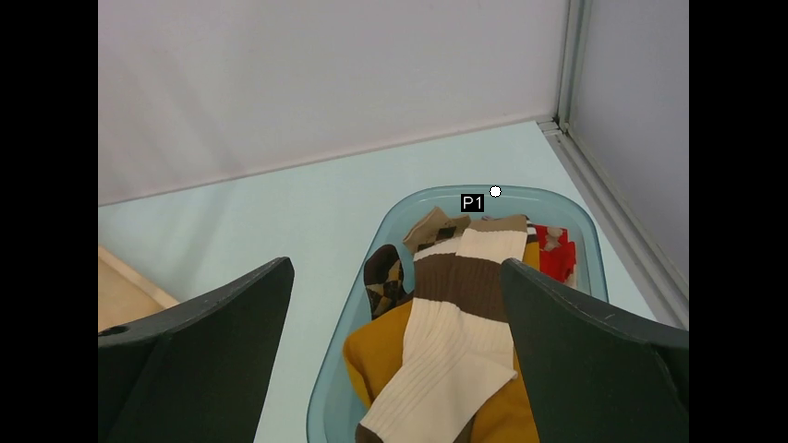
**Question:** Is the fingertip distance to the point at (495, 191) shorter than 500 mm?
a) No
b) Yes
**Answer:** b) Yes

